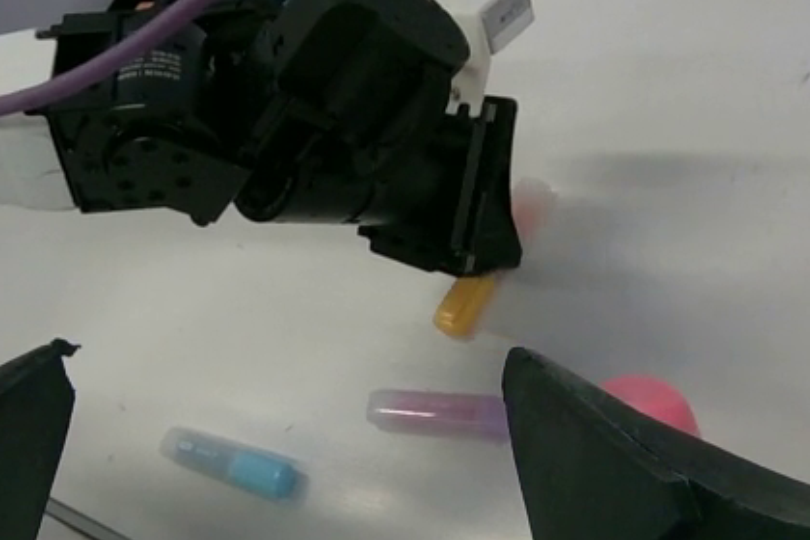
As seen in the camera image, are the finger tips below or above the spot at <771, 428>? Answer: above
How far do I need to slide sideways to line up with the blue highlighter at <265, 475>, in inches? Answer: 1.0 inches left
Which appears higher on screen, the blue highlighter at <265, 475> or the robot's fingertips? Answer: the robot's fingertips
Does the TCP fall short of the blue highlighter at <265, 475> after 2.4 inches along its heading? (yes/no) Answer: yes
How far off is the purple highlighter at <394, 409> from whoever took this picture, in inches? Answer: 18.3 inches
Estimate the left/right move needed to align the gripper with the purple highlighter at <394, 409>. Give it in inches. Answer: 2.1 inches right
